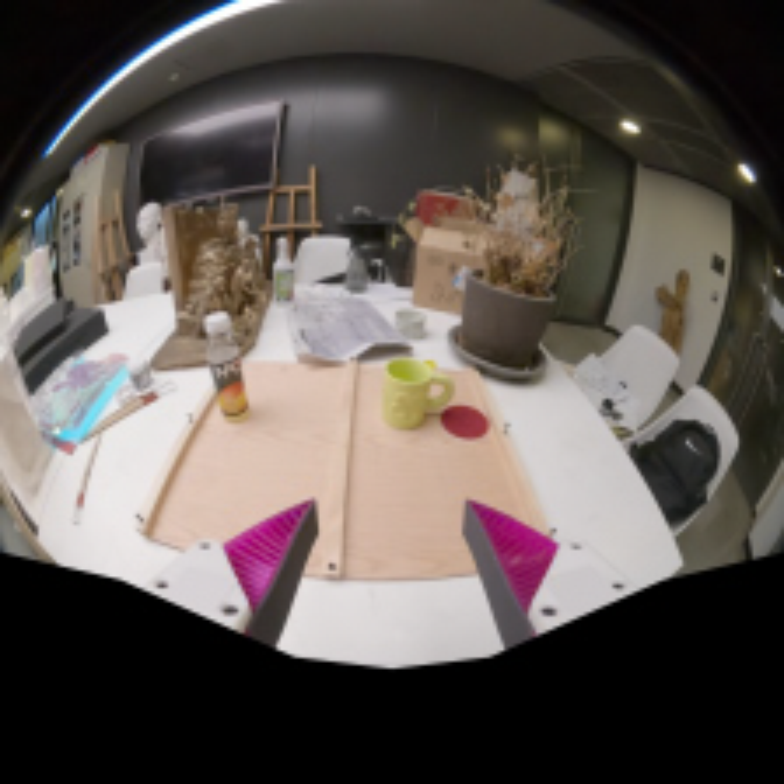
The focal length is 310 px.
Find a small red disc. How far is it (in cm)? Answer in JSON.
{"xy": [467, 421], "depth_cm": 54.5}
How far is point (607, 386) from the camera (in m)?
1.19
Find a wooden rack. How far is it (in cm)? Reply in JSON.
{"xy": [215, 264], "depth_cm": 66.7}
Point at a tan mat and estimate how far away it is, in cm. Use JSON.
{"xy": [351, 456], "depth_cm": 45.6}
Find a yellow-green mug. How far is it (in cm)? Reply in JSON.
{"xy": [414, 393], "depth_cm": 47.5}
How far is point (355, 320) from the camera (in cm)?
84.2
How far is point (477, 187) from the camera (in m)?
2.21
